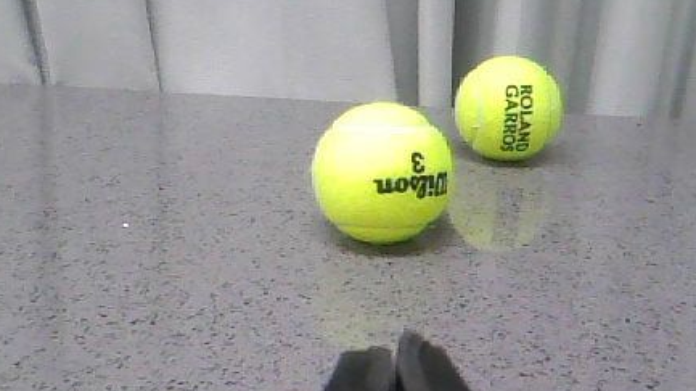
Prompt: Do you know how wide the Wilson tennis ball at pixel (381,163) is?
Response: 65 mm

